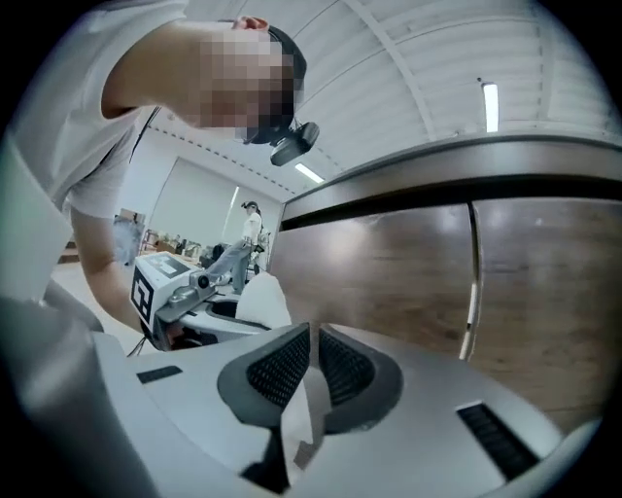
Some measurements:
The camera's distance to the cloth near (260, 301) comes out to 15.4 cm.
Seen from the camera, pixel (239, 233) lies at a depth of 371.3 cm.
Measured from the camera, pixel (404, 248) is 14.8 cm away.
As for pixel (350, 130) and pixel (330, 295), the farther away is pixel (350, 130).
